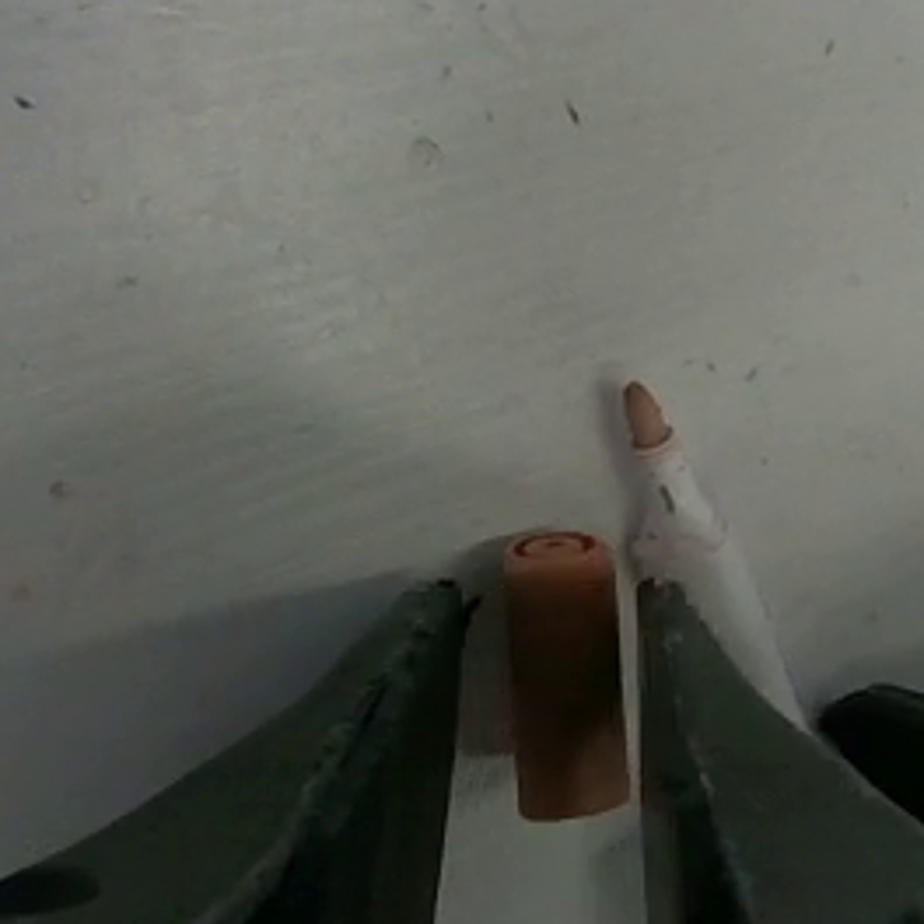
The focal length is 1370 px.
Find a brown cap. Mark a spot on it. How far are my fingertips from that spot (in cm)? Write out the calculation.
Where the fingertips would meet: pixel (561, 604), depth ≈ 14.8 cm
Brown cap: pixel (565, 645), depth ≈ 14.9 cm
Forward = object depth - fingertip depth = 14.9 - 14.8 = 0.1 cm
Right of the fingertips ≈ 0.0 cm
Down from the fingertips ≈ 0.5 cm
Straight-line distance = sqrt(forward^2 + right^2 + down^2) = sqrt(0.1^2 + 0.0^2 + 0.5^2) = 0.5 cm
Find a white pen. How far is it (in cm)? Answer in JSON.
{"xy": [680, 544], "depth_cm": 16.4}
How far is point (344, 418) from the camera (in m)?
0.14
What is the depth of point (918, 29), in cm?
16.9
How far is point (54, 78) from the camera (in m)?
0.12
